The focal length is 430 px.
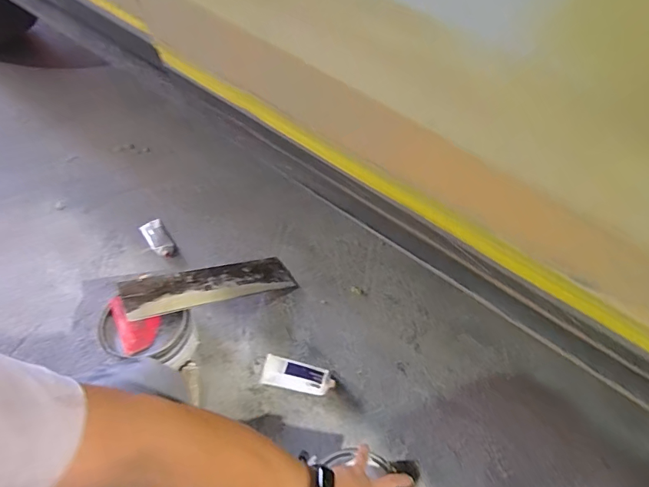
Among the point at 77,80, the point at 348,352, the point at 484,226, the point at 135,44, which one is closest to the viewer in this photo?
the point at 484,226

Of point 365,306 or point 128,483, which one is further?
point 365,306

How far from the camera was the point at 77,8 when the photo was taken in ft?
2.096

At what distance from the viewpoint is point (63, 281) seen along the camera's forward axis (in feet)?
2.802

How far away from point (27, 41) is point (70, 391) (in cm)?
107.3

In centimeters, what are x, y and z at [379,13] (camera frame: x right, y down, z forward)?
(4.2, -17.5, 32.6)

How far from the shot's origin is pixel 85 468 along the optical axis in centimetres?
30.5

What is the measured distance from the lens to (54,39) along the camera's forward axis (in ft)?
3.679

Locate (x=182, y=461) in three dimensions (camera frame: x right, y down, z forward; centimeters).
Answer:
(-11.7, 17.9, 35.1)

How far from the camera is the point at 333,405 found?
0.786 metres

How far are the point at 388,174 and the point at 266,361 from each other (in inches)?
20.01

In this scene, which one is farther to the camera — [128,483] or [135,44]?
[135,44]

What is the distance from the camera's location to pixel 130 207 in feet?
3.091

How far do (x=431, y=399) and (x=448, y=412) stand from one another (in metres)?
0.036

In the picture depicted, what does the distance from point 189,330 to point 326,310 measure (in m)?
0.271

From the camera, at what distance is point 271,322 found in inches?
33.68

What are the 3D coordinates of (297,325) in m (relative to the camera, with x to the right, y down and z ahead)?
(-0.054, 0.164, 0.855)

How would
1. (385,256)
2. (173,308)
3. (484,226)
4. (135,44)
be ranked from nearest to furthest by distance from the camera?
1. (484,226)
2. (135,44)
3. (173,308)
4. (385,256)

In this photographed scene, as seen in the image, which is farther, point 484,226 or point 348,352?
point 348,352

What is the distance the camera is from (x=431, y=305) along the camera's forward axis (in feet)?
2.942

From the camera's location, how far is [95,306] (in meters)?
0.831

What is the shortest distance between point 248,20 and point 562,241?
329mm

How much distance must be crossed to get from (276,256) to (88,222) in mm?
406
